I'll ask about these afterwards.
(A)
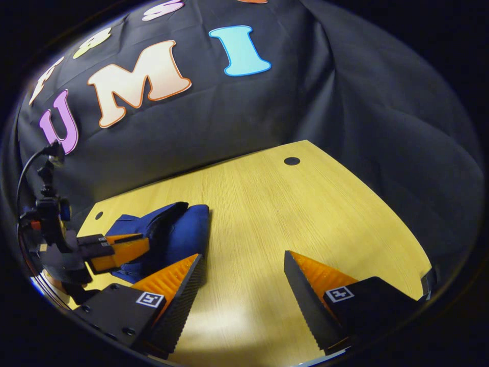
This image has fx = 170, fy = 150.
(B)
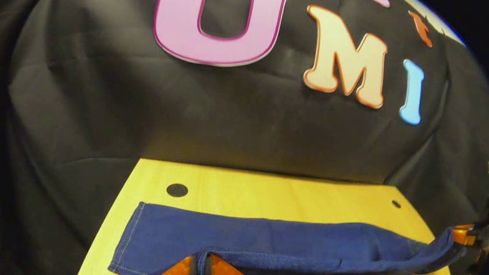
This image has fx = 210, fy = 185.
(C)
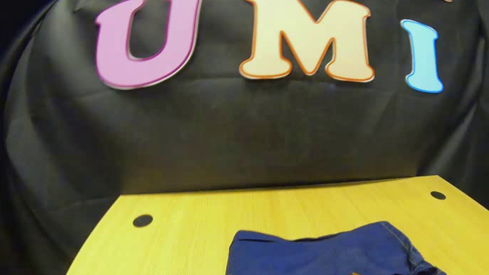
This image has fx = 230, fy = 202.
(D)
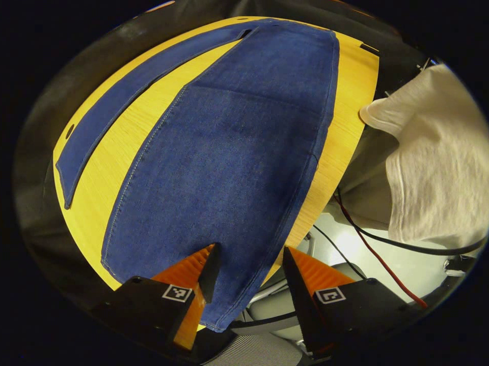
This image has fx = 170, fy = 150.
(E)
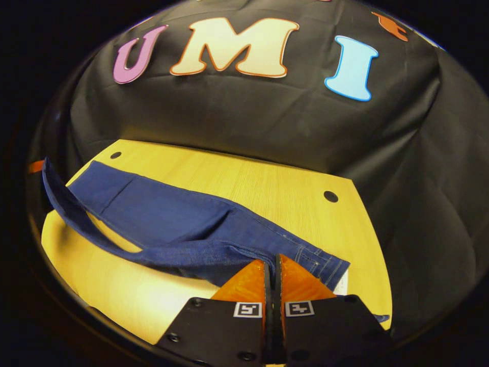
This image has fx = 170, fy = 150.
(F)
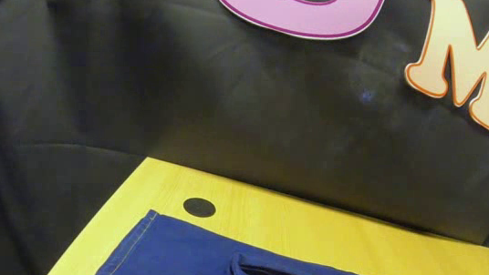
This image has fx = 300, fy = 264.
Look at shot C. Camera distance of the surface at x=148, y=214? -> 526 millimetres
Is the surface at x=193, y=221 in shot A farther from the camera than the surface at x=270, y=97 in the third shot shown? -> no
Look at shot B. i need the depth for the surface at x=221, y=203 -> 442 millimetres
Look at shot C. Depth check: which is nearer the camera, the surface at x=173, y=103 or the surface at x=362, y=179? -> the surface at x=173, y=103
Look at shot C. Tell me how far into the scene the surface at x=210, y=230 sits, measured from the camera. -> 448 millimetres
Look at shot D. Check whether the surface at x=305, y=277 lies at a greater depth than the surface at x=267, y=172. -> no
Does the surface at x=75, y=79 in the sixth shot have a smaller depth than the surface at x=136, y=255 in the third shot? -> no
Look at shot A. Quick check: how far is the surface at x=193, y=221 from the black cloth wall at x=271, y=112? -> 516 millimetres
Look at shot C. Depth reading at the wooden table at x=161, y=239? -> 421 millimetres
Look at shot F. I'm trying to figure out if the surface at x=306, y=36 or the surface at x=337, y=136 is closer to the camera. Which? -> the surface at x=306, y=36
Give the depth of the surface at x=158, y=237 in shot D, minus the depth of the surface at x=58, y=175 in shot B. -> -321 millimetres
